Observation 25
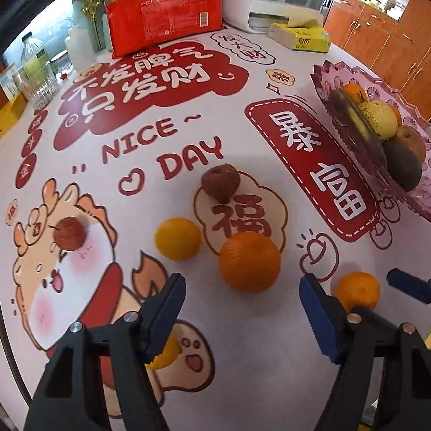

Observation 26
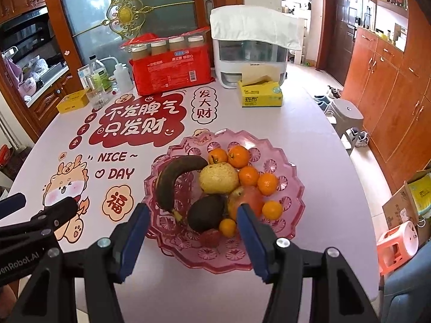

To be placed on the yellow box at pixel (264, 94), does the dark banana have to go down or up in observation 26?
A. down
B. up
B.
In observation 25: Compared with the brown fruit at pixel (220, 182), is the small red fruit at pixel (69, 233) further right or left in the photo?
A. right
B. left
B.
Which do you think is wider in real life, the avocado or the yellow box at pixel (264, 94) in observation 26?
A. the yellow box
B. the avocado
A.
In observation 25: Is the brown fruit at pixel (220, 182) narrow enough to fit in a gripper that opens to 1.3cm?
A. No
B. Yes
A.
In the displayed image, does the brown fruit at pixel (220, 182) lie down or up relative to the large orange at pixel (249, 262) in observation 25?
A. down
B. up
B.
